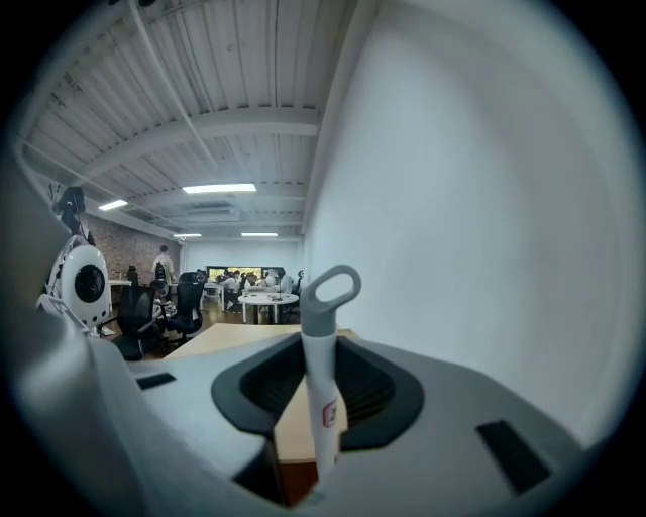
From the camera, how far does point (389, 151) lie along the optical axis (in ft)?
1.596

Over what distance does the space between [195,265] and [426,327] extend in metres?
5.874

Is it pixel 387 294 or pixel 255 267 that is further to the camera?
pixel 255 267

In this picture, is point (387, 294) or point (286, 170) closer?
point (387, 294)

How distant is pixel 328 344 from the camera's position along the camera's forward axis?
0.286 ft

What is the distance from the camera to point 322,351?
0.088 meters

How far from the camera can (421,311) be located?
0.369 meters

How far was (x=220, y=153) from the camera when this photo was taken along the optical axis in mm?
1871

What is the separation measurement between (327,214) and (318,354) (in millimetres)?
1541

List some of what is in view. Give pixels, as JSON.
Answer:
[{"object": "broom", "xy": [321, 405]}]

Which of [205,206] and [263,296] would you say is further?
[205,206]

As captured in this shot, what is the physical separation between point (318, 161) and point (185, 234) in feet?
16.571

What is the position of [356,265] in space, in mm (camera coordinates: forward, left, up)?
(830, -187, -48)

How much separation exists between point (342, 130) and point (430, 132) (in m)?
0.982

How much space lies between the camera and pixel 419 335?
36.4 centimetres

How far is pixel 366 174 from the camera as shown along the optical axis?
68.1cm

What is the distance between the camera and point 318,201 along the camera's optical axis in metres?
2.134

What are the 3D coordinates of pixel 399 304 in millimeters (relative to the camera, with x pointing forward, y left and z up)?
(470, -257, -162)
